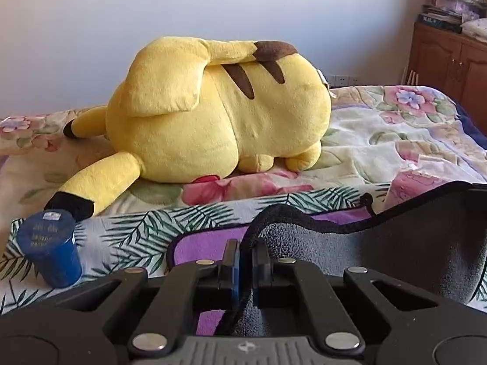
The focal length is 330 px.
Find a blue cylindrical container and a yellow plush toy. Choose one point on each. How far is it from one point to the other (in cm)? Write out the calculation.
Blue cylindrical container: at (44, 237), depth: about 27.5 cm
Yellow plush toy: at (195, 109), depth: about 47.4 cm
Offset in the image plane: about 20.2 cm
Depth offset = 47.4 - 27.5 = 19.9 cm
Total distance = sqrt(offset in the image plane^2 + depth offset^2) = sqrt(20.2^2 + 19.9^2) = 28.4 cm
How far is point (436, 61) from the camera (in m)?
1.49
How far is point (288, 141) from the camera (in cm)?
54.8
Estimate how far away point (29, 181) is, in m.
0.47
